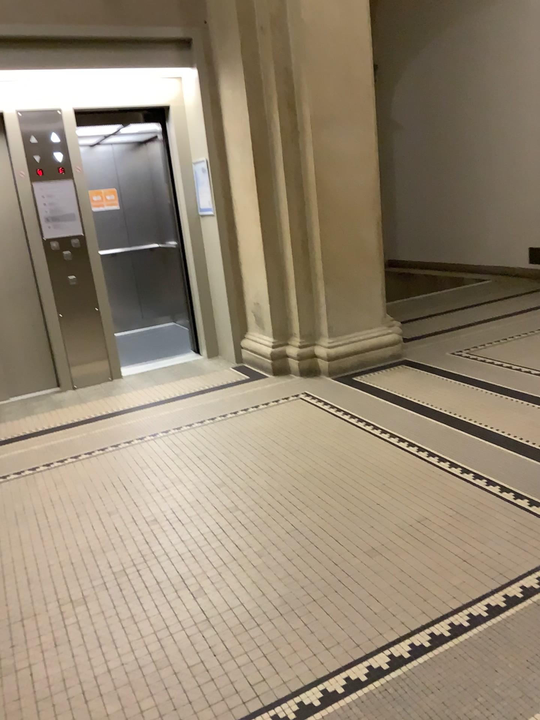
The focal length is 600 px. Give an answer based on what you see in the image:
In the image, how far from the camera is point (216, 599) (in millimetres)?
2156

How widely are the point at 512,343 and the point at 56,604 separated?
3.87 m

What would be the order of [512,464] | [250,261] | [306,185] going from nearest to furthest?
[512,464]
[306,185]
[250,261]

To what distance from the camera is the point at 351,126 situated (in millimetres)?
4426

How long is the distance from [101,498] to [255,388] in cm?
165

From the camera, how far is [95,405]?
14.8 feet

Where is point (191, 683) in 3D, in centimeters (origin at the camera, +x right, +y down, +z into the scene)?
(-23, 98, 177)

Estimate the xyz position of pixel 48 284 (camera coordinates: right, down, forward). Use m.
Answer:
(-1.78, -0.55, 4.81)

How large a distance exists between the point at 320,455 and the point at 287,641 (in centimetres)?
139

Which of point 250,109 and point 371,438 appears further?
point 250,109

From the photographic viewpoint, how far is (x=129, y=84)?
4777 millimetres

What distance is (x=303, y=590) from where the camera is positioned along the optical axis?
2152 mm

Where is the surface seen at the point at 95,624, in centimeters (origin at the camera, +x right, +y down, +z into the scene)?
(-61, 95, 210)

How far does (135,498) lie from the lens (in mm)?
3002

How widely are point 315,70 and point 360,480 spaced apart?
9.49ft

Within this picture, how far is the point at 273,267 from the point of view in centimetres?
475

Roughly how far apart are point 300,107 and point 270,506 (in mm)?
2862

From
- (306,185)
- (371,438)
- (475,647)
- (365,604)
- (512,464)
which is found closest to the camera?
(475,647)

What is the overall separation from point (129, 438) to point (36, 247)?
76.9 inches

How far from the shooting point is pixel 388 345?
4875 millimetres

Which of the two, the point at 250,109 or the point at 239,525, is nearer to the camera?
the point at 239,525

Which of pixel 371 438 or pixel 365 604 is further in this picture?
pixel 371 438

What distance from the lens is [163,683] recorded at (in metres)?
1.79
